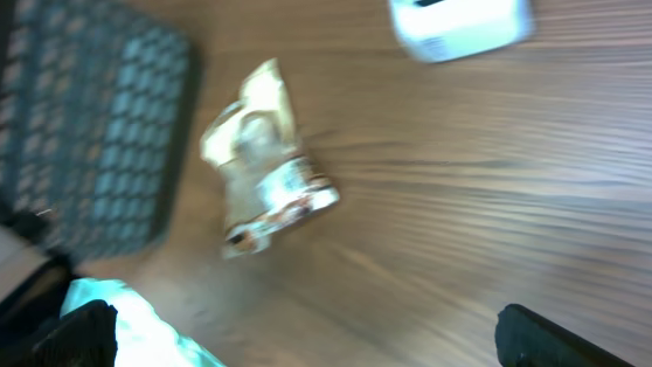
I need to know which of point x=341, y=223 and point x=136, y=66 is farther from the camera. Point x=136, y=66.
What's the camera's distance to point x=258, y=296 in centimetres? Roughly is fine. 47 cm.
What is the true 3D distance from point x=512, y=89 to point x=258, y=296 in centimetres? Roughly is fine. 36 cm.
Compute the depth of point x=512, y=89 in camera coordinates. Measure in centimetres. Roughly is fine. 31 cm.
Point x=492, y=251 is how far from the camera in centimetres? Roughly is fine. 31 cm.
I want to know how far point x=452, y=115 is from the camera. Measure in centimetres. Roughly is fine. 34 cm.
Compute the norm of the vector from point x=518, y=105 to point x=452, y=115. Measure in centimetres. Roughly is fine. 5 cm.
How far is point x=518, y=105 from me, looking through this camera in centimetres? Roughly is fine. 31 cm.
